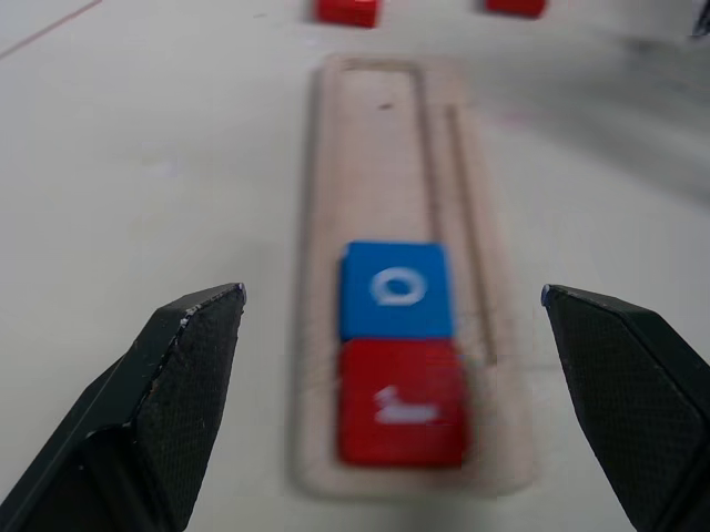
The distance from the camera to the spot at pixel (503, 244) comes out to 14 centimeters.
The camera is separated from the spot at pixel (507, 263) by 13 centimeters.
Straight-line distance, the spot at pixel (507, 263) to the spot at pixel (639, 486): 7 centimeters.
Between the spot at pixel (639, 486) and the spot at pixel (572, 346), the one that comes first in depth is the spot at pixel (639, 486).
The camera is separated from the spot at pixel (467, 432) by 11 centimeters.
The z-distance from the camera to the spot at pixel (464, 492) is 10 centimeters.
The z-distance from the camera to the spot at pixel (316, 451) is 10 centimeters.
